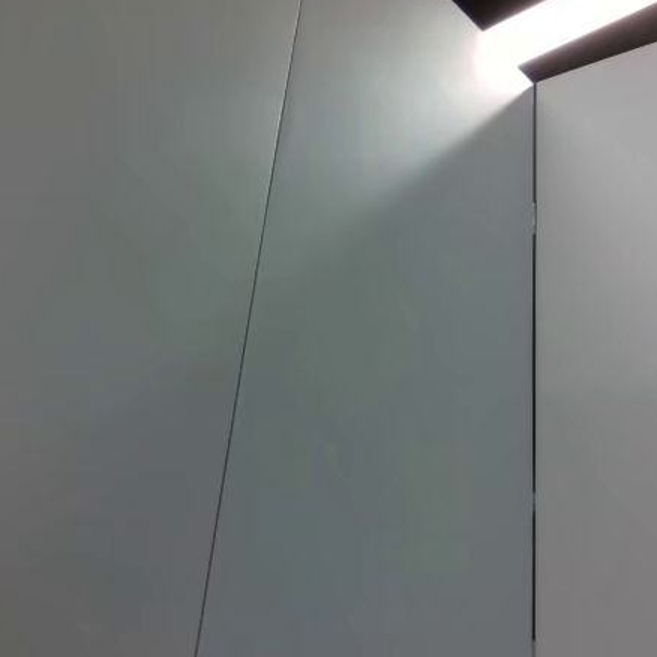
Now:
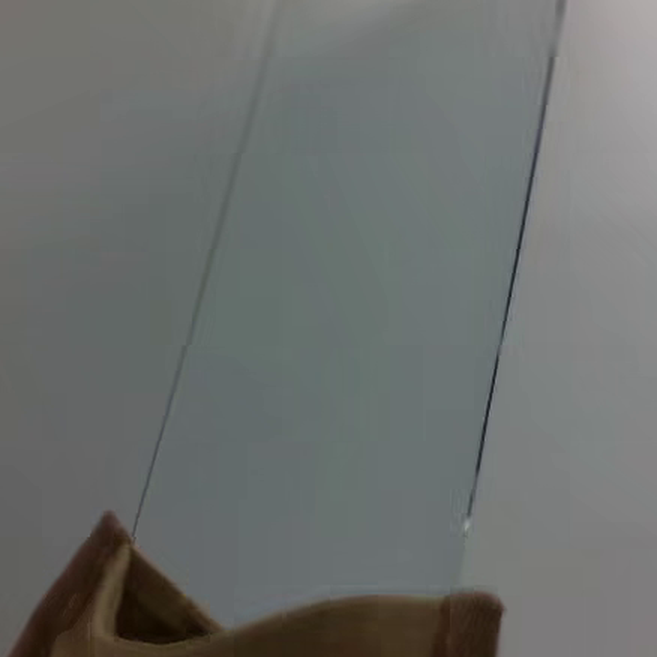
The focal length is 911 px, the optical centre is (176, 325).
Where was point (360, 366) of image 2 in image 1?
[395, 572]
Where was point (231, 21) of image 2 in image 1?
[217, 244]
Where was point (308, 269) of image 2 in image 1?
[325, 475]
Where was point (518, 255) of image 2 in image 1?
[536, 431]
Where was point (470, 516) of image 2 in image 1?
out of view
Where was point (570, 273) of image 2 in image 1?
[593, 446]
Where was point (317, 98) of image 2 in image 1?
[309, 303]
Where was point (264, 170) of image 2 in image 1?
[267, 381]
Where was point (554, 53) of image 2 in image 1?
[533, 229]
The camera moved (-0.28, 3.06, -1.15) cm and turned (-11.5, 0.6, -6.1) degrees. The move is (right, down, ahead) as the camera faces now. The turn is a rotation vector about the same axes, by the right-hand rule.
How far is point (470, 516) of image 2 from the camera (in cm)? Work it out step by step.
Match in image 1: out of view, so can't triangulate
Depth ≈ 87.9 cm
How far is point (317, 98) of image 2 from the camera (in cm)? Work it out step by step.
Match in image 1: (309, 303)
Lens distortion: small
With the camera's turn undone = (309, 303) rotated by (11.5, -0.6, 6.1) degrees = (314, 131)
Shift in y = 131 - 98 = 33 px
Pixels from centre = 131 - 325 = -194 px
Depth = (focal length × move down - pixels from centre × move ahead) / shift = (911 × 3.06 - (-194) × (-1.15)) / 33 = (2787.66 - 223.1) / 33 = 2564.56 / 33 = 77.7 cm
